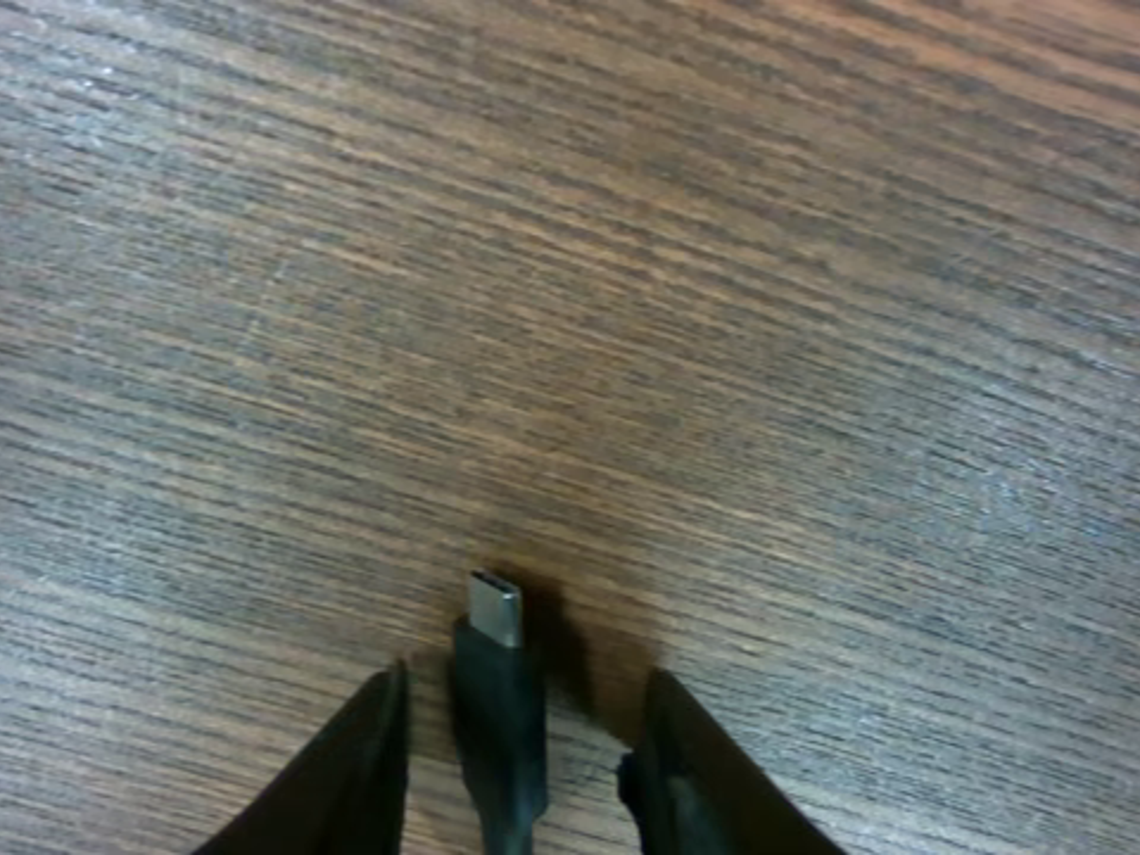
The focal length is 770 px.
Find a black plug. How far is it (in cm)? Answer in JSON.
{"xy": [492, 673], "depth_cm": 9.0}
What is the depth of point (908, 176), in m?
0.08
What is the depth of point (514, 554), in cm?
9.1
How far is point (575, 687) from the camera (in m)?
0.10
